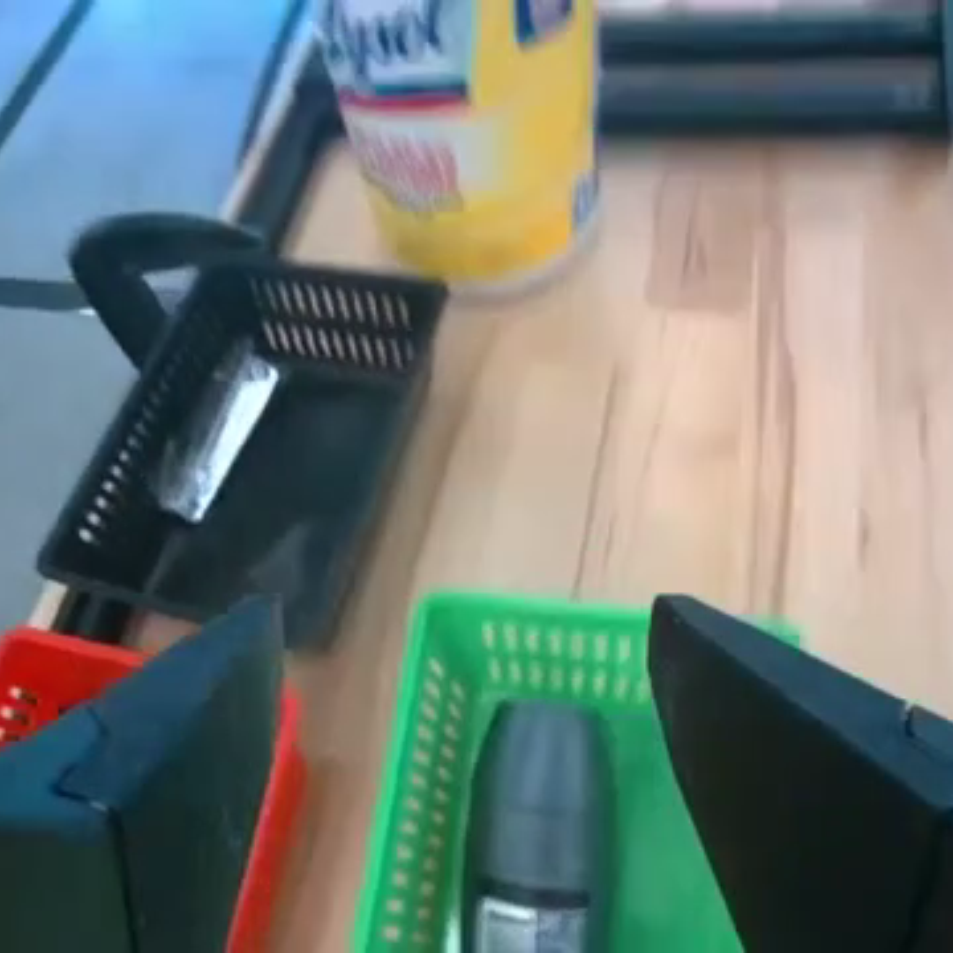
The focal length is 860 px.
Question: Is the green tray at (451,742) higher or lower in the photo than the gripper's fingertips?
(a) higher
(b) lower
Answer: (b) lower

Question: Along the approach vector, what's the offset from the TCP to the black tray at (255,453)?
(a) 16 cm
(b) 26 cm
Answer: (b) 26 cm

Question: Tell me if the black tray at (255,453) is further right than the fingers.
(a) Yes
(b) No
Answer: (b) No

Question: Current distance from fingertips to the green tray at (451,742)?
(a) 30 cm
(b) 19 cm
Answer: (b) 19 cm

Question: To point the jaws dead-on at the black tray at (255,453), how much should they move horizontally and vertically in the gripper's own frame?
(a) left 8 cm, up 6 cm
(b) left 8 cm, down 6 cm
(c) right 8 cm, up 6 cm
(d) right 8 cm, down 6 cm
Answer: (b) left 8 cm, down 6 cm

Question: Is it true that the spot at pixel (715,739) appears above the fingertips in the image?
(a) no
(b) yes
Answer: (a) no

